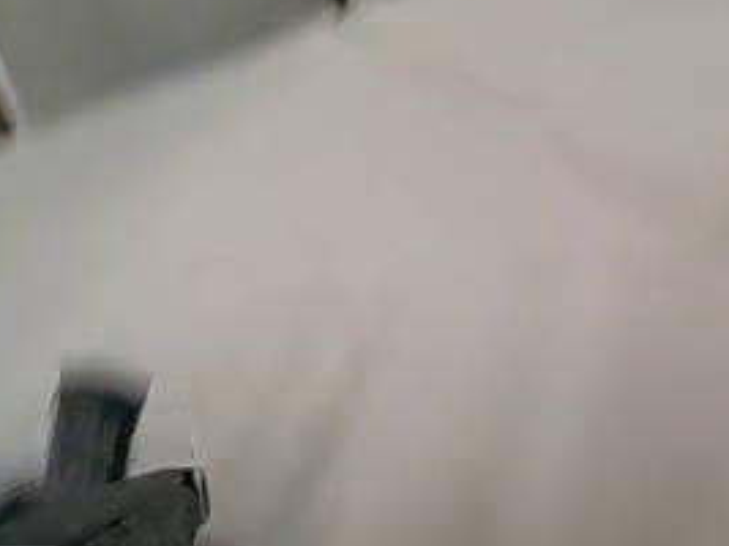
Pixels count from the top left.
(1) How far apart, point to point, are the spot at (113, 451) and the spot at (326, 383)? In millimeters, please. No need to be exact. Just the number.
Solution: 239
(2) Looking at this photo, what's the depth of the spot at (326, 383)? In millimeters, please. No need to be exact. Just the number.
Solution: 417
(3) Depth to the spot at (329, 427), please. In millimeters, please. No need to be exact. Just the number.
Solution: 395
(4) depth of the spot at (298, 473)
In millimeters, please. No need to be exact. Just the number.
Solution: 377
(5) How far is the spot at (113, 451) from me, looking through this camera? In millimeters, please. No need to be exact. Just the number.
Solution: 180
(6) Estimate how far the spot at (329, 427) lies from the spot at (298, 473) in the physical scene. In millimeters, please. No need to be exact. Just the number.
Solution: 25
